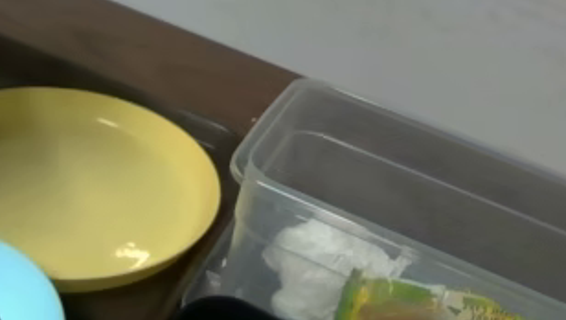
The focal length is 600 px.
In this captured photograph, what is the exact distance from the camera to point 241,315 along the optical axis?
0.909 ft

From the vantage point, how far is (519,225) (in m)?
0.362

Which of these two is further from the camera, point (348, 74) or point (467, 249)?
point (348, 74)

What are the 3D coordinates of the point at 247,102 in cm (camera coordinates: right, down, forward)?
(-3.2, -5.3, 54.2)

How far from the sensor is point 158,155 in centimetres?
41.1

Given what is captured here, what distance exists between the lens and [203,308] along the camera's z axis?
276mm

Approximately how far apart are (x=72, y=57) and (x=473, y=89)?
376mm

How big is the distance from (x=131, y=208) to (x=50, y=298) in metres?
0.127

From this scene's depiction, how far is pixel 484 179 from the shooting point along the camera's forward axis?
0.358 metres

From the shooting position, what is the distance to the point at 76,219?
0.345 meters

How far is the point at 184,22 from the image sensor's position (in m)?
0.639

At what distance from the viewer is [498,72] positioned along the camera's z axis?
56.7 cm

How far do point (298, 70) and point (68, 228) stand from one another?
0.346 metres

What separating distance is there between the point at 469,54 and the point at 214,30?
26.3cm

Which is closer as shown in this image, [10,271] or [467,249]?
[10,271]

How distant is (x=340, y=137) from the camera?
0.369 meters

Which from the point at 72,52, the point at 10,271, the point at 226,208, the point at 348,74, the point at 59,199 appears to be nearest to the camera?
the point at 10,271

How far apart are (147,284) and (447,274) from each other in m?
0.166

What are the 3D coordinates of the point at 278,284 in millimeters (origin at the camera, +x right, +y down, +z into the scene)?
(-2, 68, 333)

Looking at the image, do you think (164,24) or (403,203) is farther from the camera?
(164,24)

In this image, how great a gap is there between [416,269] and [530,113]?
1.028 ft

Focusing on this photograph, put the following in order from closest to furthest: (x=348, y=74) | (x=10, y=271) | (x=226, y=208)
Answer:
1. (x=10, y=271)
2. (x=226, y=208)
3. (x=348, y=74)

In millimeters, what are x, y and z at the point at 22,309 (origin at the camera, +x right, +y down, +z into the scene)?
(-108, 62, 249)
